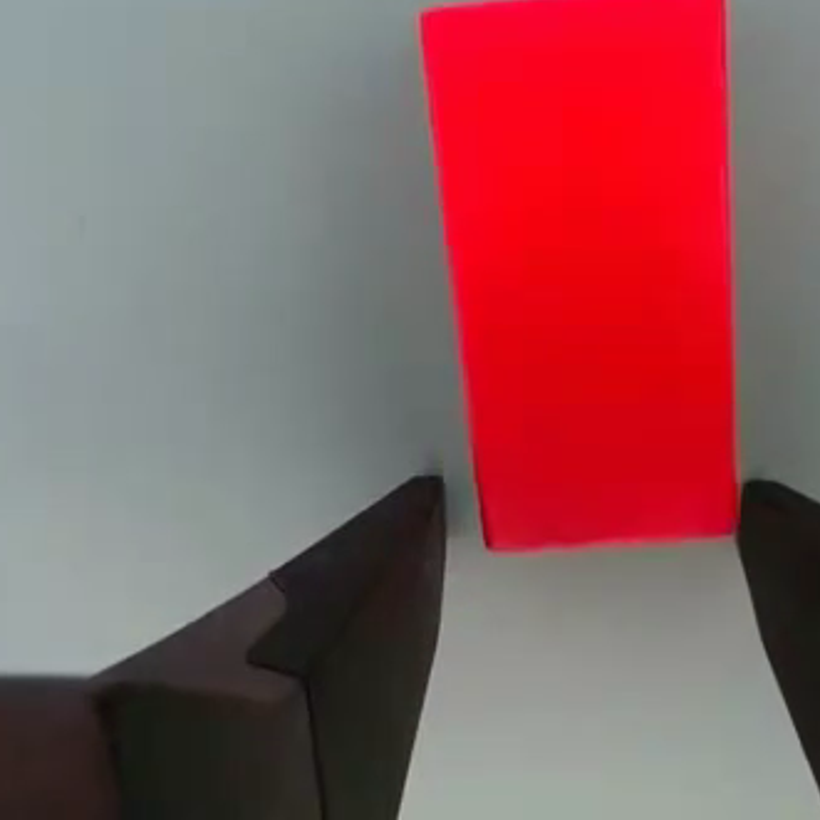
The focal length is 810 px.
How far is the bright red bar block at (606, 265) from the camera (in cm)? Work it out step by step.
True size: about 2.7 cm
Edge pixels: (454, 278), (728, 255)
Size in the image = sqrt((728 - 454)^2 + (278 - 255)^2) = 275 px
Distance = focal length * true size / size in the image = 810 * 2.7 / 275 = 8.0 cm
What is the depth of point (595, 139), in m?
0.077
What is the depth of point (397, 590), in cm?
7.7
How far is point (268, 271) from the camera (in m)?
0.094
